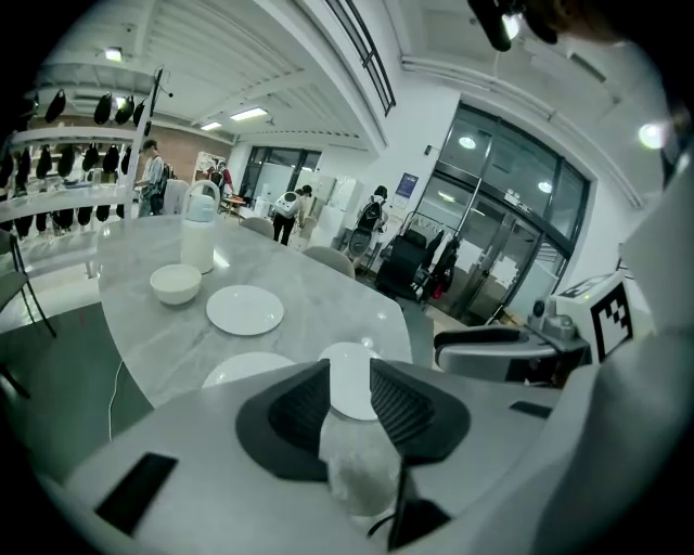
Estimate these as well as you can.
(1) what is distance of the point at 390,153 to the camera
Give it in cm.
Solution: Estimated at 260.2 centimeters.
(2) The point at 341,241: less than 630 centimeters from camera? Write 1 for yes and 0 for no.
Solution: 1
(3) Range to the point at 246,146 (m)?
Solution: 3.781 meters, roughly.
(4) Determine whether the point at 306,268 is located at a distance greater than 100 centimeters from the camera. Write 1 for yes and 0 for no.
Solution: 0
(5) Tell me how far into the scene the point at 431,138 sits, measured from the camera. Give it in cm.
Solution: Approximately 229.0 centimeters.
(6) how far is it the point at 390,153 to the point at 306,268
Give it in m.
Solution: Roughly 3.243 meters in a straight line.
